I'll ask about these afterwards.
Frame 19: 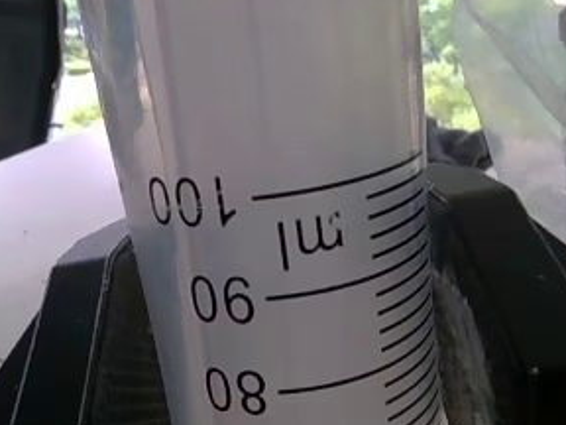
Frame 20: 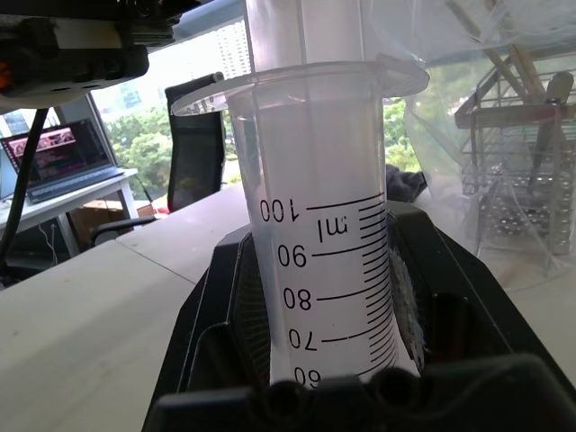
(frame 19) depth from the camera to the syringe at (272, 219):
76 mm
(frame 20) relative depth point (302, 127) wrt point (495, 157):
-184 mm
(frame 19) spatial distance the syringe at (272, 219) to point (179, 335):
17 mm
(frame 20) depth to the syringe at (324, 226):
77 mm
